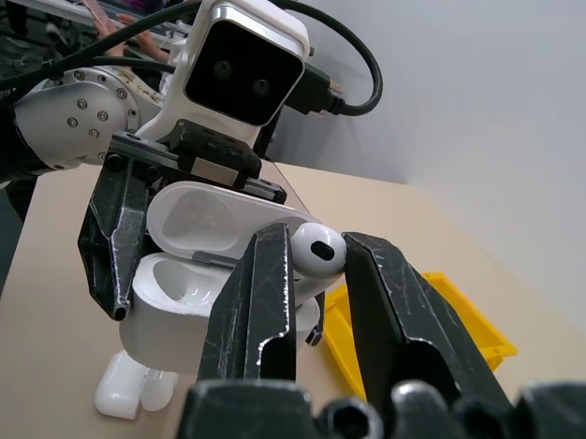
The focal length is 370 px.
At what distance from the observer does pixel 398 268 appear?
0.08m

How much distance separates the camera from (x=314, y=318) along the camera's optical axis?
0.389 feet

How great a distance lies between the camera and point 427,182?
0.88 meters

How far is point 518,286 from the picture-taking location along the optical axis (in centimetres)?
69.5

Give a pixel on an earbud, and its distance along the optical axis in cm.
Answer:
(318, 249), 9.4 cm

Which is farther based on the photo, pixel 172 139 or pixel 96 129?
pixel 96 129

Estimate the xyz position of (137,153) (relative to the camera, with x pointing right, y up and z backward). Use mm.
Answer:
(-59, 25, -138)

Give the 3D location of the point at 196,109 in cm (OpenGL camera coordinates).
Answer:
(-4.0, 4.6, -15.2)

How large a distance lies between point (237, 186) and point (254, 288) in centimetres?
9.7

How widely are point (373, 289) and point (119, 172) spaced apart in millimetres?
103

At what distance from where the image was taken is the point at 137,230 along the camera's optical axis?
110 millimetres

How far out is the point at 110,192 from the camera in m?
0.12

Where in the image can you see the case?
(197, 274)

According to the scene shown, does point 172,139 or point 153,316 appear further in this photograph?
point 172,139

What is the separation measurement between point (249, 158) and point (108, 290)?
8.2 cm

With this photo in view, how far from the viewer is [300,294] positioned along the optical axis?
0.10m

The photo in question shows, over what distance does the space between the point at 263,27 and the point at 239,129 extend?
4.4 centimetres

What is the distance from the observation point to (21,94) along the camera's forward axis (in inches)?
7.86

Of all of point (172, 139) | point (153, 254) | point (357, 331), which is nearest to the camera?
point (357, 331)
